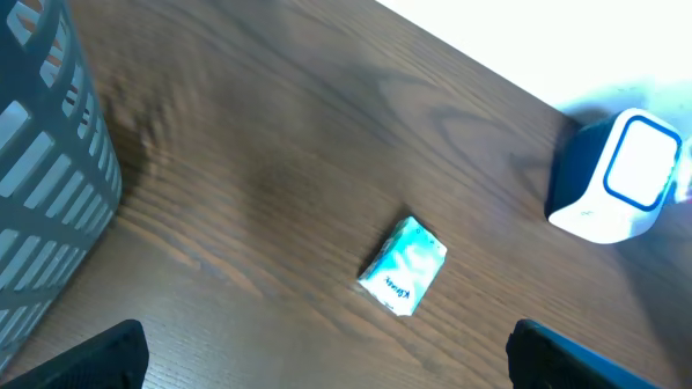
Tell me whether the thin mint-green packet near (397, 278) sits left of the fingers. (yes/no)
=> no
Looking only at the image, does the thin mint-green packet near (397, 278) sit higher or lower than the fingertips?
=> higher
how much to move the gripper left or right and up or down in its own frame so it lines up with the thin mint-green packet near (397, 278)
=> right 3 inches, down 5 inches
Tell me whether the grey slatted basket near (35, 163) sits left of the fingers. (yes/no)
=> yes
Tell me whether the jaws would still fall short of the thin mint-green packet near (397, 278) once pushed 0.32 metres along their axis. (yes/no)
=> no
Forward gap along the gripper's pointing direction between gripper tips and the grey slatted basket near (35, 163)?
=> 4 inches
